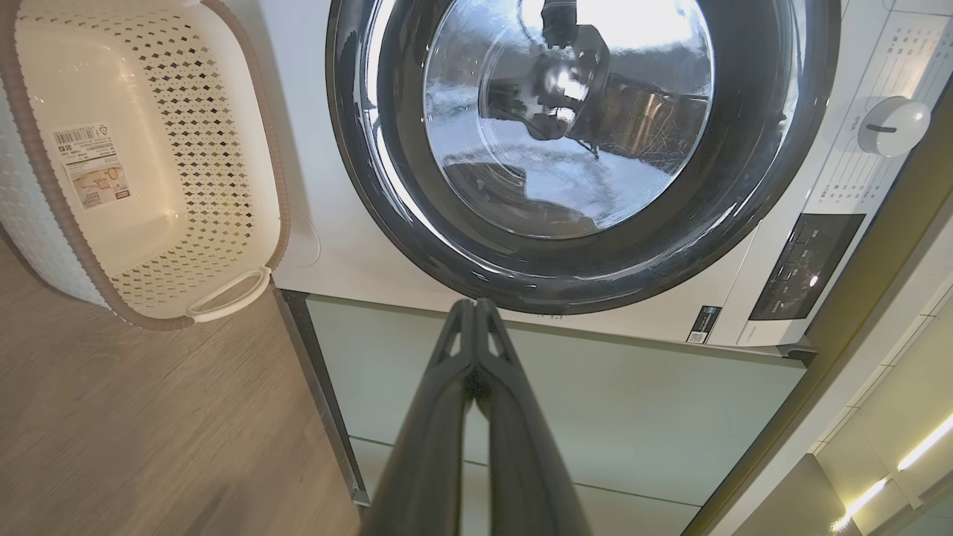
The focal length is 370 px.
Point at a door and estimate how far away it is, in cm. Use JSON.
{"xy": [416, 224], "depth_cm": 45.5}
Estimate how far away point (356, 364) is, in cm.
68.7
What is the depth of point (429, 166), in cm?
44.3
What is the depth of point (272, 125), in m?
0.424
